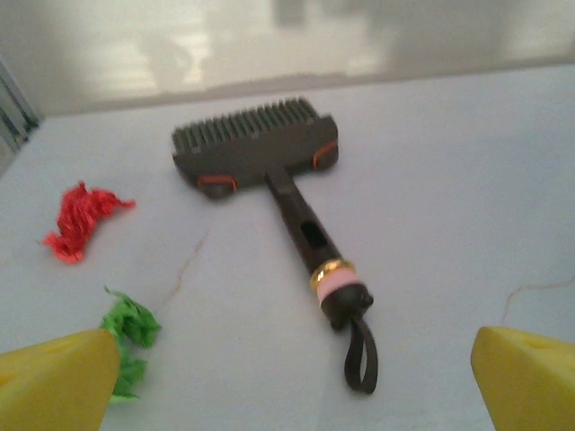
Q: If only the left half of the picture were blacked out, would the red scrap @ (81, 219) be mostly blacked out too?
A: yes
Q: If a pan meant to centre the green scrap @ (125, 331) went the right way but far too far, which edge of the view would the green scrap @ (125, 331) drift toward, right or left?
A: right
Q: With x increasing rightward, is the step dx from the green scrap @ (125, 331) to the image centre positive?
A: yes
